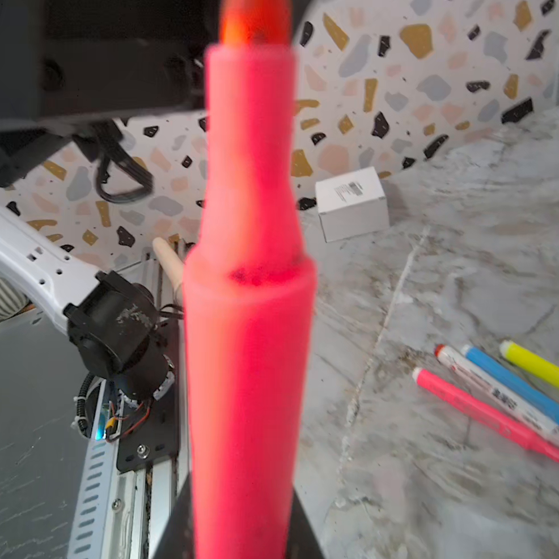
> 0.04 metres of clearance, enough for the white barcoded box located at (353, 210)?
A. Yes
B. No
B. No
